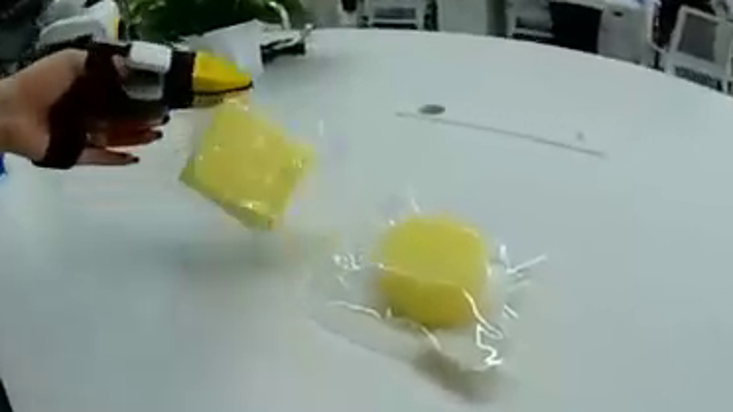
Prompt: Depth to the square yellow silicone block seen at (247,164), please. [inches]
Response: 12.4 inches.

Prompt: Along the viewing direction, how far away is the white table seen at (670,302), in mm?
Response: 245 millimetres.

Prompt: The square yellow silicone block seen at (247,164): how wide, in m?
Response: 0.086 metres.

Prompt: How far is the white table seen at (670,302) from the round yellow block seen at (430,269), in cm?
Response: 21.3 centimetres.

